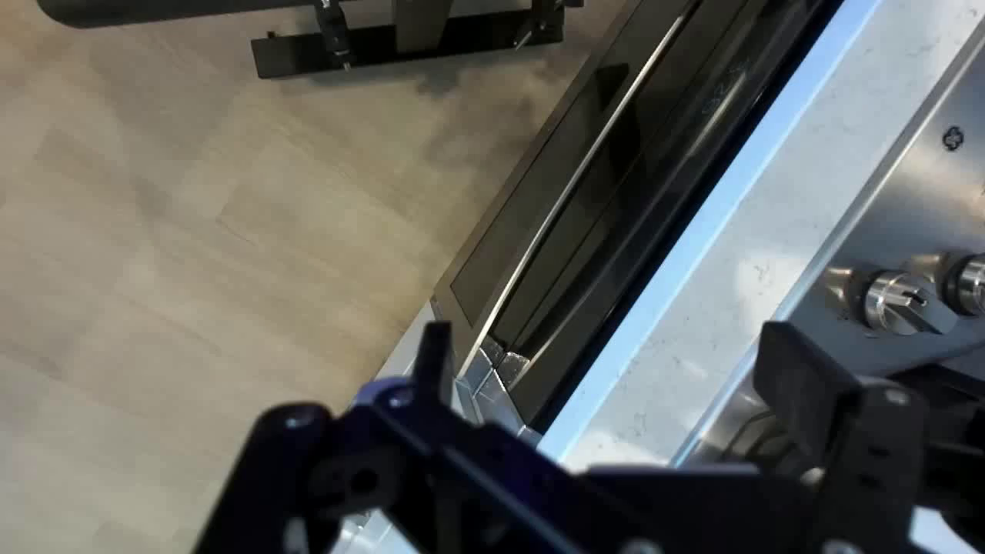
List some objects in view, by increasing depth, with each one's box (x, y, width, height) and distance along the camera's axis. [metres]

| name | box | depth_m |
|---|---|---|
| stainless steel gas cooktop | [676, 26, 309, 446] | 0.355 |
| black metal stand | [252, 0, 327, 78] | 0.902 |

